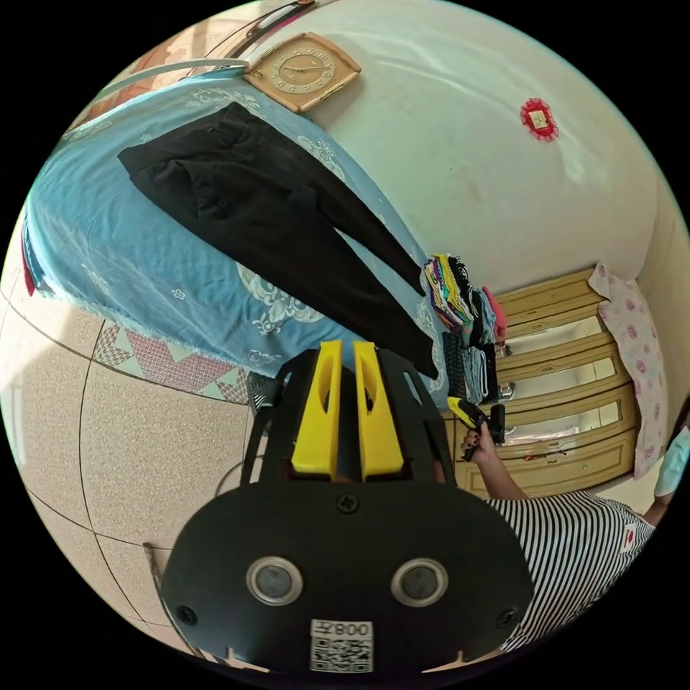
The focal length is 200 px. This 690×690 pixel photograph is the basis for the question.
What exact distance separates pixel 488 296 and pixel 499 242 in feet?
2.137

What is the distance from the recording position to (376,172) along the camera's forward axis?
1.218 metres

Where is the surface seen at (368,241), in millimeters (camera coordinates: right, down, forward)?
(103, -566, 940)

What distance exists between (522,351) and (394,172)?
2631 millimetres

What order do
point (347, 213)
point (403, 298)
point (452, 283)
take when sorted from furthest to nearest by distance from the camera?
point (452, 283) → point (403, 298) → point (347, 213)

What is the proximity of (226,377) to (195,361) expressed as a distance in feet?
0.757

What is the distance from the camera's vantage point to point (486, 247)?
1734mm

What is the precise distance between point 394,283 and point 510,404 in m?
2.313

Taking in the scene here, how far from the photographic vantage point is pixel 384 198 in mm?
1385

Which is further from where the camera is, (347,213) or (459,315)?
(459,315)

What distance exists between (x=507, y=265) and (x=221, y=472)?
11.441 ft

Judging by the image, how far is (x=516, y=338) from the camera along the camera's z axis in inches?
85.71

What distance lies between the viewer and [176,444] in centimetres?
87.1

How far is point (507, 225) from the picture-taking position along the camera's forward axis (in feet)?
4.616

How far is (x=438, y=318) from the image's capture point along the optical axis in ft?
5.927

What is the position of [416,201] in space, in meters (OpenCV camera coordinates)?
(0.603, -1.330, 1.427)

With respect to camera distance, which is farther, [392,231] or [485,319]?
[485,319]

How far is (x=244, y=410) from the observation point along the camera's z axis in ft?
4.133

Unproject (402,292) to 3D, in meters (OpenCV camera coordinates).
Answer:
(0.331, -0.362, 1.163)

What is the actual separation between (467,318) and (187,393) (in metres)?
2.416

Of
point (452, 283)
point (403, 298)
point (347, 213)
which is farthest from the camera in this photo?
point (452, 283)

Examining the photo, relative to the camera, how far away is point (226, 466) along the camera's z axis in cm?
108.5
